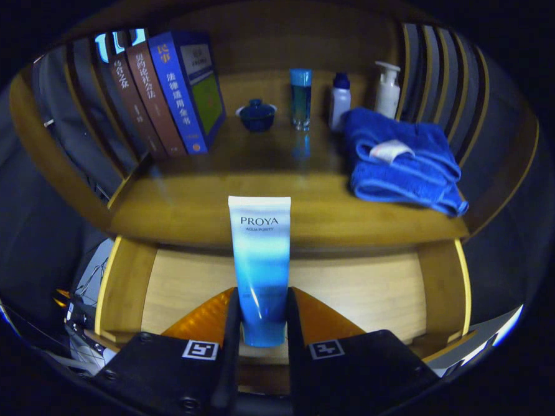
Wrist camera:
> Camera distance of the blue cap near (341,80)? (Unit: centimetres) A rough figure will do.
around 25 centimetres
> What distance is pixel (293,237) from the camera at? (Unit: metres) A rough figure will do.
around 0.21 metres
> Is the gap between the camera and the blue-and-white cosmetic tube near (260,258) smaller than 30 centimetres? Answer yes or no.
yes
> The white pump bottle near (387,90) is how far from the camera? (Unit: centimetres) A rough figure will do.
around 26 centimetres
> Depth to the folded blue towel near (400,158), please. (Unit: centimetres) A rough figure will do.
around 20 centimetres
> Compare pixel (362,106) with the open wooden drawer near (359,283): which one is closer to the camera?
the open wooden drawer near (359,283)
